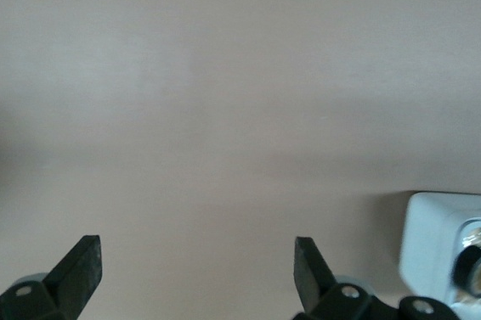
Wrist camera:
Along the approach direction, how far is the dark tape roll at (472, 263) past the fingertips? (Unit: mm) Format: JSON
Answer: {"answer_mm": 195}
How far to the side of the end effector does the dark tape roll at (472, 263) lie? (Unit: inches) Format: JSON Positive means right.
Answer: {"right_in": 11.6}
